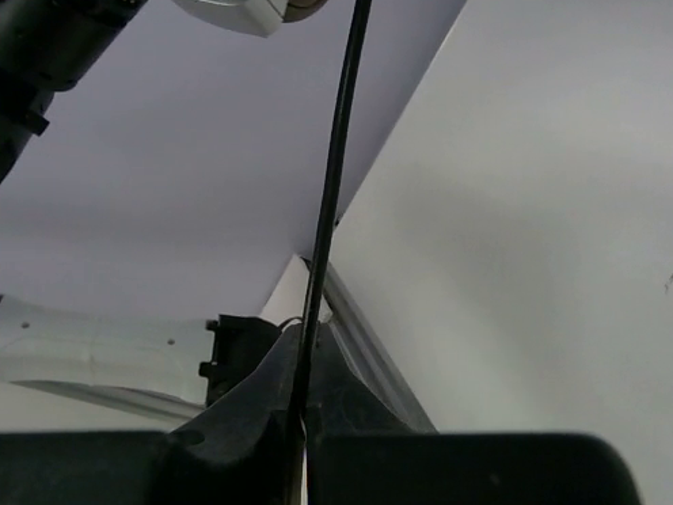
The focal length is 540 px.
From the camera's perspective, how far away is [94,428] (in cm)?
80.8

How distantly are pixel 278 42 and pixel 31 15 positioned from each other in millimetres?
462

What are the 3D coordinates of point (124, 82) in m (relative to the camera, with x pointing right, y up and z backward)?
(-0.255, 0.204, -0.641)

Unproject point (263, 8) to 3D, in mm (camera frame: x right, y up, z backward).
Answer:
(-21, 71, -157)

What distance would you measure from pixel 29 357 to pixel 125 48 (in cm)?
37.9

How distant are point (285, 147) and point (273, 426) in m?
0.669

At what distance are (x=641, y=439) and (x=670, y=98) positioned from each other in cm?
21.8

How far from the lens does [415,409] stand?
447mm

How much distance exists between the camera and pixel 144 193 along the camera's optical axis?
0.701 meters

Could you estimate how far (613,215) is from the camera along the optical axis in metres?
0.354

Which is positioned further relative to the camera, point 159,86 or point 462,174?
point 159,86

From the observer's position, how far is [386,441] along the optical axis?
0.033 meters

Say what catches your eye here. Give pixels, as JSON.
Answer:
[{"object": "black cable", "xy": [338, 167]}]

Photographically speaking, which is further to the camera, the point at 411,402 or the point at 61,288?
the point at 61,288

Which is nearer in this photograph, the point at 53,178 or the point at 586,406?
the point at 586,406

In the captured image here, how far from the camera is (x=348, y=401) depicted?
3.51 inches

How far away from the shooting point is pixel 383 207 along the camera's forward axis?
2.056 feet

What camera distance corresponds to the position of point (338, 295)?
0.638 metres
